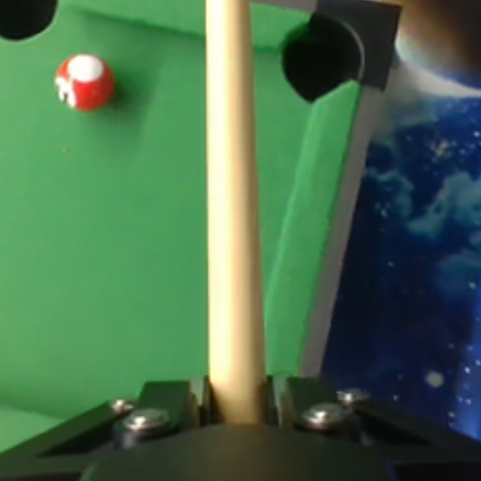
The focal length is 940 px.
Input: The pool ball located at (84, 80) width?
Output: 0.025 meters.
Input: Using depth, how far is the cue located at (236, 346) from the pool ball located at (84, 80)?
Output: 0.253 meters.
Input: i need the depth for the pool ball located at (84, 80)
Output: 0.399 meters.
